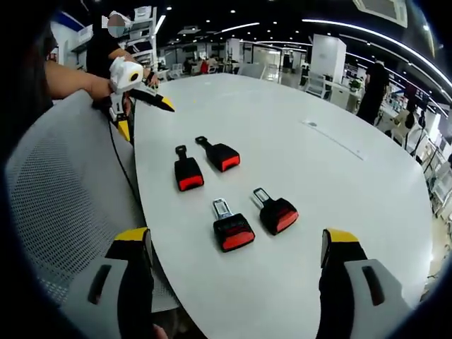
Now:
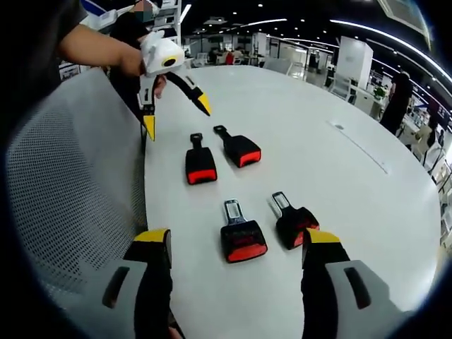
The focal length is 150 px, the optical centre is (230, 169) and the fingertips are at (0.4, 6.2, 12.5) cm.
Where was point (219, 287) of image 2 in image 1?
[219, 274]
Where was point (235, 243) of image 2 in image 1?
[226, 233]
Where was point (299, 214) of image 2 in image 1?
[278, 204]
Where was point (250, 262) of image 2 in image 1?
[241, 249]
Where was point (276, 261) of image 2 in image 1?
[264, 246]
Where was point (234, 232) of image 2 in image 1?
[224, 225]
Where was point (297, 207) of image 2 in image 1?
[276, 198]
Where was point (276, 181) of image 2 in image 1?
[256, 179]
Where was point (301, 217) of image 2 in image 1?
[281, 206]
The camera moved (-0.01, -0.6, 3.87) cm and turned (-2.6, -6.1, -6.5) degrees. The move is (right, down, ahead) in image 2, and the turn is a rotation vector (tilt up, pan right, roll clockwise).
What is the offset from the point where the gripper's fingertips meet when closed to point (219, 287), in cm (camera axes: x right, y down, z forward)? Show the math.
Same point in image 1: (219, 274)
Lens distortion: too large to triangulate
Depth by eye ≈ 13.2 cm
Right of the camera ≈ -1.3 cm
Down from the camera ≈ 13.6 cm
Offset = (right, down, depth) - fingertips = (-1.3, 13.6, 13.2) - (0.4, 6.2, 12.5) = (-1.7, 7.4, 0.7) cm
Is that point where the fingertips would close? no
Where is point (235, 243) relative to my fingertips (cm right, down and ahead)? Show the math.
Same point in image 1: (226, 233)
Lens distortion: too large to triangulate
Depth by eye ≈ 15.5 cm
Right of the camera ≈ 0.5 cm
Down from the camera ≈ 8.5 cm
Offset = (right, down, depth) - fingertips = (0.5, 8.5, 15.5) - (0.4, 6.2, 12.5) = (0.1, 2.3, 3.0) cm
Is that point where the fingertips would close? no
